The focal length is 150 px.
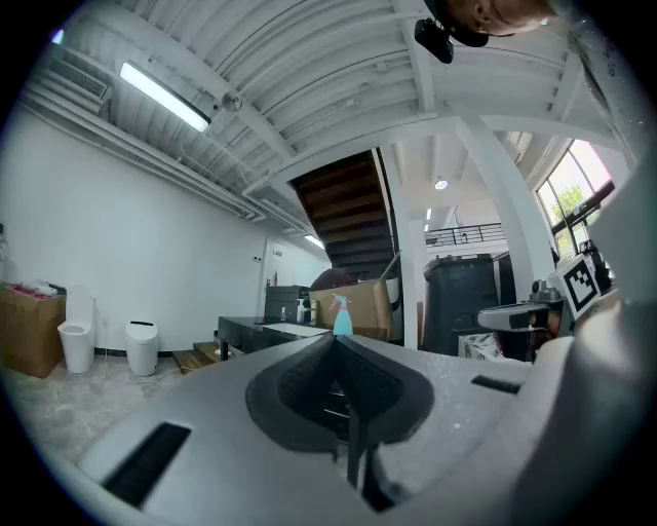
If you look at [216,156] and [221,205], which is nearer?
[216,156]

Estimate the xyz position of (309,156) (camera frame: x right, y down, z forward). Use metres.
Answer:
(-0.242, -1.215, 1.624)

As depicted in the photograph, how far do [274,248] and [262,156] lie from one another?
1943 millimetres

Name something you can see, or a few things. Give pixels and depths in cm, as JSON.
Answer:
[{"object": "bottle", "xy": [341, 318], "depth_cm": 61.4}]

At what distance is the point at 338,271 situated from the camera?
53.62 inches

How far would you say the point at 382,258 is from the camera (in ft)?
8.742

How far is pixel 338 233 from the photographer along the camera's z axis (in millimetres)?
2701

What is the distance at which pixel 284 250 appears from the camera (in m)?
3.609

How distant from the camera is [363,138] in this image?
1.362m

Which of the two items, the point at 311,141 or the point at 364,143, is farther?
the point at 311,141

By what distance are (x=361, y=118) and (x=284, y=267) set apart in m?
3.156

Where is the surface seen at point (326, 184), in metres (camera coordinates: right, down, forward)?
(-0.045, -1.094, 2.120)

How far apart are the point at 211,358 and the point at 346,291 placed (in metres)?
2.031

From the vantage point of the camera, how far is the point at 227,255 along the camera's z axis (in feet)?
7.844

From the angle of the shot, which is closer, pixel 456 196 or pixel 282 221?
pixel 282 221

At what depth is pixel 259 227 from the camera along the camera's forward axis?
3.028 meters

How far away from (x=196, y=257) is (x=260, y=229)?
4.573 ft

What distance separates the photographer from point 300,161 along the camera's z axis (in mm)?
1692
